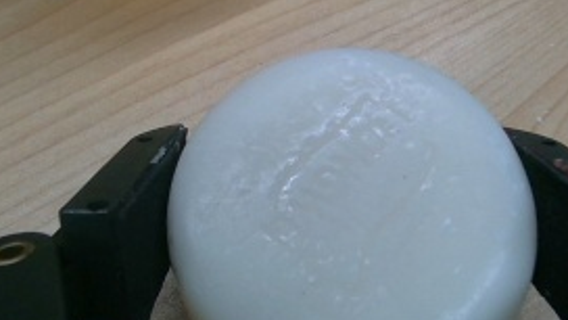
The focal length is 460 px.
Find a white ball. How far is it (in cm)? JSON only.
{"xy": [351, 208], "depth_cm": 7.2}
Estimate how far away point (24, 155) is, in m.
0.12
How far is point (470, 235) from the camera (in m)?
0.07
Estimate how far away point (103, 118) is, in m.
0.12
